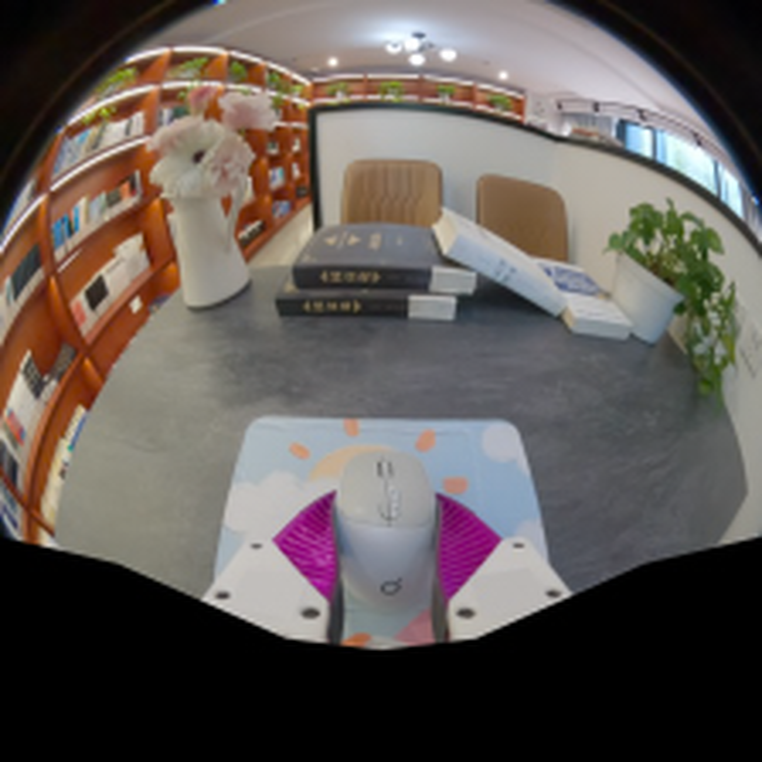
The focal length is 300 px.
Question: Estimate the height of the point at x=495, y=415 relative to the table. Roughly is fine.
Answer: Relative to the table, the height of the point at x=495, y=415 is 0 centimetres.

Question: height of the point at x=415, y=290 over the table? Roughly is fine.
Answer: Relative to the table, the height of the point at x=415, y=290 is 3 centimetres.

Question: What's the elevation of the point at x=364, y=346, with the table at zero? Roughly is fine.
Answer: Relative to the table, the height of the point at x=364, y=346 is 0 centimetres.

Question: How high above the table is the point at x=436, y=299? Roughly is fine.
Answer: The point at x=436, y=299 is 3 centimetres above the table.

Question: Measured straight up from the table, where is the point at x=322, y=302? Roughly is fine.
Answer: Measured up from the table, the point at x=322, y=302 is at 2 centimetres.

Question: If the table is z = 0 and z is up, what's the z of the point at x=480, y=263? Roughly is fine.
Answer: Measured up from the table, the point at x=480, y=263 is at 7 centimetres.

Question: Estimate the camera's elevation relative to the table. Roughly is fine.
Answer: The camera is 22 centimetres above the table.

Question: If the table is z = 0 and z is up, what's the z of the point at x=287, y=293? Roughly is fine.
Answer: Relative to the table, the height of the point at x=287, y=293 is 3 centimetres.

